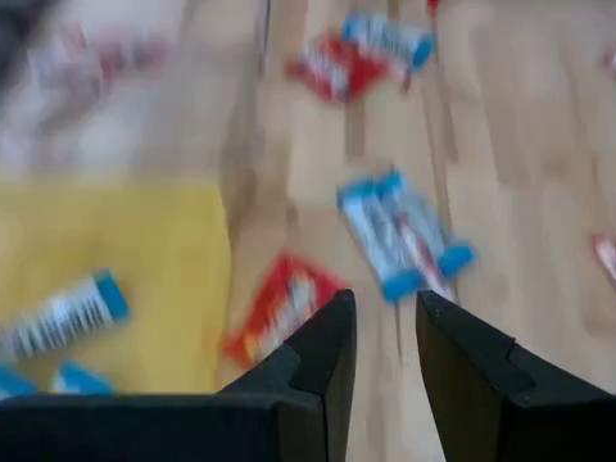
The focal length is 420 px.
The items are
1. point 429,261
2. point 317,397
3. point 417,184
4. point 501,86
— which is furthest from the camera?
point 501,86

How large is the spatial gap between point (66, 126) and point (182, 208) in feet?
0.582

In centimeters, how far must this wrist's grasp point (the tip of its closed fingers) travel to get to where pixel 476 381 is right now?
4.4

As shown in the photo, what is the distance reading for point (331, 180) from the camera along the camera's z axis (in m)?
0.345

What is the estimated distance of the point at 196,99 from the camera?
39.5cm

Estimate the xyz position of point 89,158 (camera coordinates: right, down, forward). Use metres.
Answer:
(-0.182, -0.061, 0.367)

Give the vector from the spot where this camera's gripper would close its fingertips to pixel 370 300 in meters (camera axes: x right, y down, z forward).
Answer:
(0.024, 0.030, 0.186)

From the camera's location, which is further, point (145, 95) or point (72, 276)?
point (145, 95)

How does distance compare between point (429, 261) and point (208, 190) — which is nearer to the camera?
point (208, 190)

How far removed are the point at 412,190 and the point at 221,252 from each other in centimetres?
15.5

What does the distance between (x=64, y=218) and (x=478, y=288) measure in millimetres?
298

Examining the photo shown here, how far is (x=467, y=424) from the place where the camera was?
0.226 ft

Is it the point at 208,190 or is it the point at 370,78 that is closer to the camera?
the point at 208,190

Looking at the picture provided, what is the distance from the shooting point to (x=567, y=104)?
375mm

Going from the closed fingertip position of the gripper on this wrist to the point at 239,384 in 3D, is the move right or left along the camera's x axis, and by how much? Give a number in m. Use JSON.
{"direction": "left", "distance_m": 0.031}

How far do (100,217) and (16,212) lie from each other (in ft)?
0.185

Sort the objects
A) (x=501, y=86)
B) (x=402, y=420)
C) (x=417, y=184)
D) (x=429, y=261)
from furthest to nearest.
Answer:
(x=501, y=86) → (x=417, y=184) → (x=429, y=261) → (x=402, y=420)

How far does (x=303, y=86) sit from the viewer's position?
397 millimetres

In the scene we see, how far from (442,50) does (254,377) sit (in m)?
0.434

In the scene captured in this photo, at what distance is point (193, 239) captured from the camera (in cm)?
31.7

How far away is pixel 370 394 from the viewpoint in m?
0.264

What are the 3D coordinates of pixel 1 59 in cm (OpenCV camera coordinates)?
(-28.1, -15.8, 41.1)

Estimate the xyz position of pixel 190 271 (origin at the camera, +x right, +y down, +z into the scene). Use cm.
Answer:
(-8.4, 2.9, 31.1)

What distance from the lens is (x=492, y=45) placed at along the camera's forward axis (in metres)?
0.417

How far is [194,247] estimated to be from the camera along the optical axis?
319 millimetres

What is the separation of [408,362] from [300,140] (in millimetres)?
205

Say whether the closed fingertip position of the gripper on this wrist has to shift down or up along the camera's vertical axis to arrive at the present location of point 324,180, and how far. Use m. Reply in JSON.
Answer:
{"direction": "up", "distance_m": 0.062}
